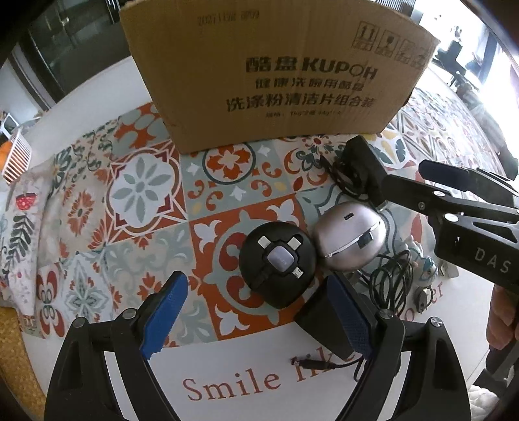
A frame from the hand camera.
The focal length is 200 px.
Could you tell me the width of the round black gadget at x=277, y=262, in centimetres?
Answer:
5.2 cm.
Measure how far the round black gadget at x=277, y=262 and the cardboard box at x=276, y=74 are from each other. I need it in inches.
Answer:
4.9 in.
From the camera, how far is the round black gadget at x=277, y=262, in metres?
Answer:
0.122 m.
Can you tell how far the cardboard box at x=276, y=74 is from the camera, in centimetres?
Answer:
10.7 cm.
